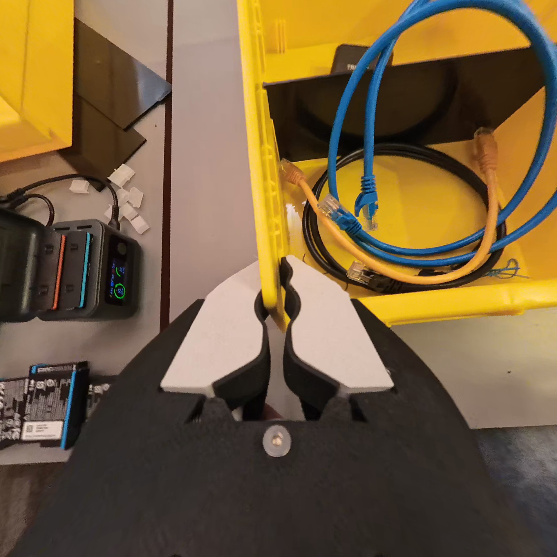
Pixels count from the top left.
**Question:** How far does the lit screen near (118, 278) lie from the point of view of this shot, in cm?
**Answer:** Approx. 19.0 centimetres

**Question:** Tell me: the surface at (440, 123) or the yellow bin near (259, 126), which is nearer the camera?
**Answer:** The yellow bin near (259, 126)

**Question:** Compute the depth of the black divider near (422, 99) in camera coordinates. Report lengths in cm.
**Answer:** Approx. 16.5 centimetres

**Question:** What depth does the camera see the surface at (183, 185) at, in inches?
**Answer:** Approx. 8.8 inches

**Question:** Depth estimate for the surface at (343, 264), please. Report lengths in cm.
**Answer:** Approx. 19.3 centimetres

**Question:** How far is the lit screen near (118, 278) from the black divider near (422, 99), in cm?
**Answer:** Approx. 26.5 centimetres

